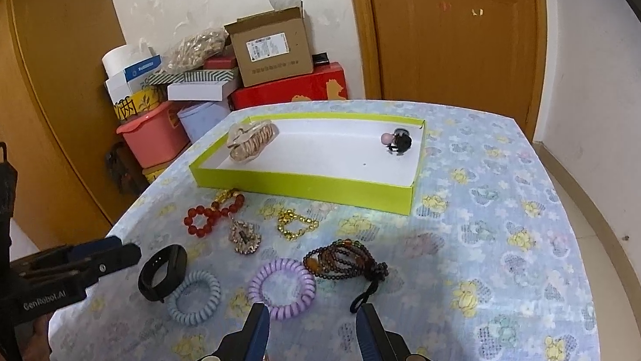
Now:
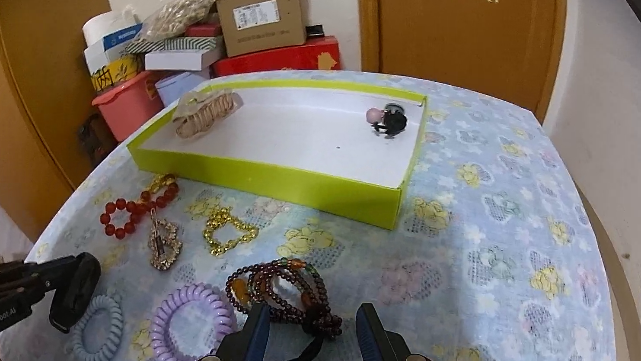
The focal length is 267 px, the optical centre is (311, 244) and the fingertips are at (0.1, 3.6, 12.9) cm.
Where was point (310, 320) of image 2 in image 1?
[368, 268]
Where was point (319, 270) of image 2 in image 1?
[365, 243]
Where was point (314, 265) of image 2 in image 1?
[361, 240]
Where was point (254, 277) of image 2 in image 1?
[321, 255]
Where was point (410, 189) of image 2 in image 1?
[418, 189]
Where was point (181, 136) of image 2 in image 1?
[235, 159]
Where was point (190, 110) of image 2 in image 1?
[241, 138]
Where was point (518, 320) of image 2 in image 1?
[501, 264]
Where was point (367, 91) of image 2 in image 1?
[379, 120]
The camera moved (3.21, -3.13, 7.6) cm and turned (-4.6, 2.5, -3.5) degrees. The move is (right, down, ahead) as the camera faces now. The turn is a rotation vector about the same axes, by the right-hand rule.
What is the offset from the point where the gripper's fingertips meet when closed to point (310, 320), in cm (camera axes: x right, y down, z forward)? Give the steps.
Match in image 1: (368, 268)
Lens distortion: small
Without the rotation = (368, 268) rotated by (4.6, -2.5, 3.5) degrees = (355, 249)
Parallax in y = 249 - 320 = -71 px
Pixels from centre = 249 - 244 = 5 px
Depth = (focal length * move down - pixels from centre * move ahead) / parallax = (267 * (-3.13) - 5 * 7.6) / (-71) = (-835.71 - 38) / (-71) = -873.71 / (-71) = 12.3 cm
Right of the camera = (x - centre x) * depth / focal length = (310 - 311) * 12.3 / 267 = 0.0 cm
Down from the camera = (y - centre y) * depth / focal length = (320 - 244) * 12.3 / 267 = 3.5 cm
From the fingertips = (right, down, depth) - fingertips = (0.0, 3.5, 12.3) - (0.1, 3.6, 12.9) = (-0.1, -0.1, -0.6) cm
Would closing now pinch that exact spot? yes
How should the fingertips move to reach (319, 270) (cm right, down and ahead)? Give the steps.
Match in image 1: (365, 243)
Lens distortion: small
Without the rotation = (365, 243) rotated by (4.6, -2.5, 3.5) degrees = (354, 225)
Parallax in y = 225 - 270 = -45 px
Pixels from centre = 225 - 244 = -19 px
Depth = (focal length * move down - pixels from centre * move ahead) / parallax = (267 * (-3.13) - (-19) * 7.6) / (-45) = (-835.71 - (-144.4)) / (-45) = -691.31 / (-45) = 15.4 cm
Right of the camera = (x - centre x) * depth / focal length = (319 - 311) * 15.4 / 267 = 0.5 cm
Down from the camera = (y - centre y) * depth / focal length = (270 - 244) * 15.4 / 267 = 1.5 cm
From the fingertips = (right, down, depth) - fingertips = (0.5, 1.5, 15.4) - (0.1, 3.6, 12.9) = (0.4, -2.1, 2.5) cm
Would closing now pinch that exact spot? no
